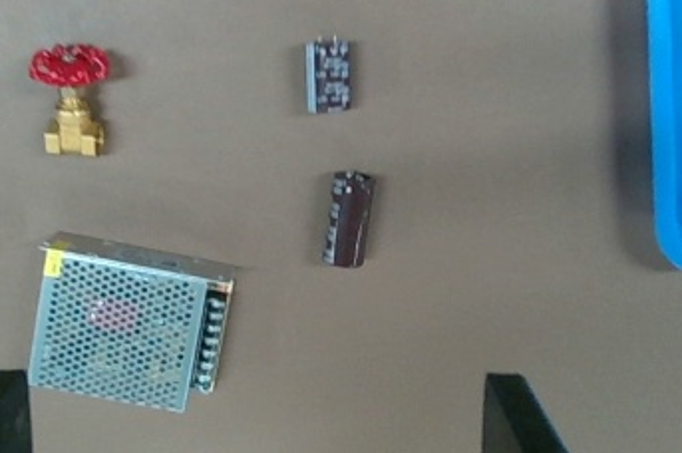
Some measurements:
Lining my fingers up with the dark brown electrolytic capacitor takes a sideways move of 4 cm to the right.
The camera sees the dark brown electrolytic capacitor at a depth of 52 cm.
